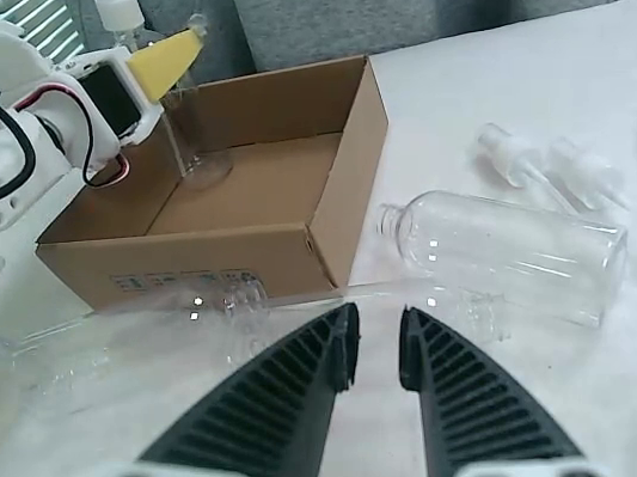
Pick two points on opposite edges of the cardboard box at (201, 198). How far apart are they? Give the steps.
Physical size ≈ 18.9 cm
Edge pixels: (49, 226), (375, 167)
Size in pixels = sqrt((375 - 49)^2 + (226 - 167)^2) = 331 px
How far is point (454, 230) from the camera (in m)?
0.274
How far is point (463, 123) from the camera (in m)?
0.377
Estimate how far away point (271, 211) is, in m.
0.356
